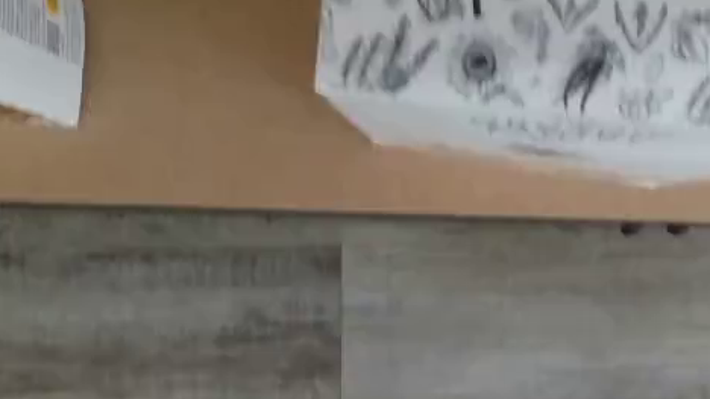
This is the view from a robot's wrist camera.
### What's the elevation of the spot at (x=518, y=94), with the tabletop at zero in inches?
around 7.2 inches

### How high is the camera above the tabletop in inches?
around 14.9 inches

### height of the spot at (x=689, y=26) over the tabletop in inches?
around 7.4 inches

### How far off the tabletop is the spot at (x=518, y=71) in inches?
around 7.3 inches

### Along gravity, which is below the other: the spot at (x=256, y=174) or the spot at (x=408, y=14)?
the spot at (x=256, y=174)

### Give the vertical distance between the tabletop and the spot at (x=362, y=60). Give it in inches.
around 7.2 inches

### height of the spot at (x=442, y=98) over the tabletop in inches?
around 7.2 inches

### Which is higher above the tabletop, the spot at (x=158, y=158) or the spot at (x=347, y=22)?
the spot at (x=347, y=22)

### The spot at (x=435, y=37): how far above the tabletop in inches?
around 7.3 inches

